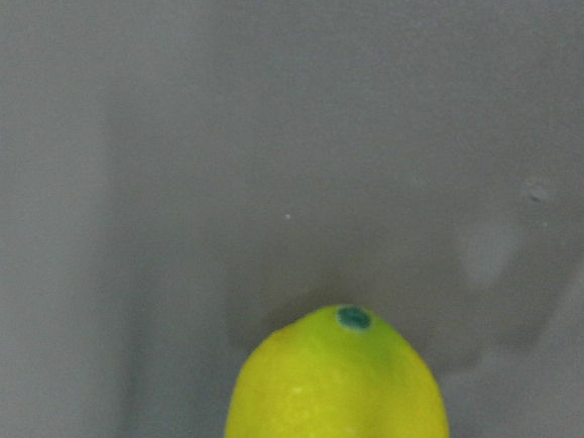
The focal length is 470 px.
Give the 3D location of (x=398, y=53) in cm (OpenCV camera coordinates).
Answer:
(2.9, -4.5, 12.8)

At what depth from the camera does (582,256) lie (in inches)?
5.54

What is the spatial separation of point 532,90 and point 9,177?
16.7 centimetres

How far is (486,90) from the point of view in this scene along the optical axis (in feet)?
0.421

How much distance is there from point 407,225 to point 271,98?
0.186 ft

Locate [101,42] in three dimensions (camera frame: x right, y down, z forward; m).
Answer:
(-0.057, -0.053, 0.139)

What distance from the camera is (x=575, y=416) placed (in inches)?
6.31

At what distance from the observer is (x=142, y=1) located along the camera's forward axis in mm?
133

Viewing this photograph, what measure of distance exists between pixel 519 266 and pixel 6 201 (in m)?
0.173

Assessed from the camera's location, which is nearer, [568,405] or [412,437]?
[412,437]

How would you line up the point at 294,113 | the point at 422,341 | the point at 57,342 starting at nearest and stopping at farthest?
1. the point at 294,113
2. the point at 422,341
3. the point at 57,342

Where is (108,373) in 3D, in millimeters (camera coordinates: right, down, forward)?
(-73, 61, 184)

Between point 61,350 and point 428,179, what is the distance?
153 millimetres

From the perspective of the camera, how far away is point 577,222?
0.137 m

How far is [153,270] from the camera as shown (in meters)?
0.164

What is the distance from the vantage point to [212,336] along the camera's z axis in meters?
0.171

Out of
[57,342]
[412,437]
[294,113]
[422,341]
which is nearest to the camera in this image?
[412,437]

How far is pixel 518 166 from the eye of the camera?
0.440 feet

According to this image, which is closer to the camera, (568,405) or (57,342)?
(568,405)

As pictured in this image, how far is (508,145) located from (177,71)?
0.099 m

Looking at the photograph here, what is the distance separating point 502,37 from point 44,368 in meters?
0.201

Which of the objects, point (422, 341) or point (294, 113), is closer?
point (294, 113)

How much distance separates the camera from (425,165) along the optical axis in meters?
0.138
